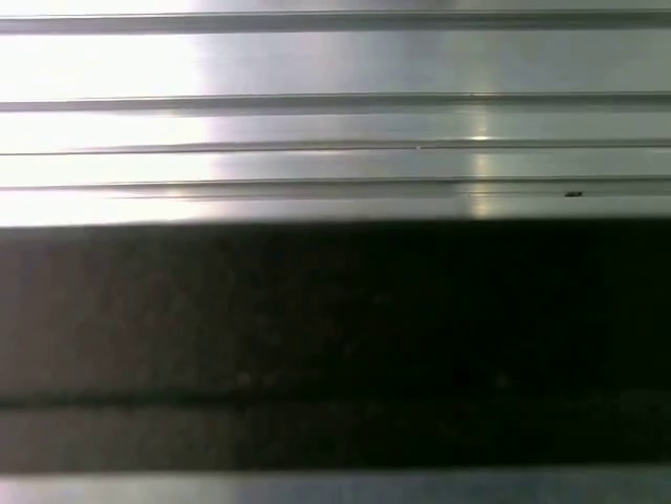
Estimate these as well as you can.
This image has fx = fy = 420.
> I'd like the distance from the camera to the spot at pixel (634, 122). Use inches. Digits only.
7.8
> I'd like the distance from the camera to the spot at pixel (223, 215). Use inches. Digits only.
7.7
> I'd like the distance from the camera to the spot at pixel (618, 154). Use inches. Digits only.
7.8
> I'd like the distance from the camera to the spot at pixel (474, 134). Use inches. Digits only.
7.8
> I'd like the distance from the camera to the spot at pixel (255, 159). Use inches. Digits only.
7.8
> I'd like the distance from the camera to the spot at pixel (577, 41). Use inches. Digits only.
7.7
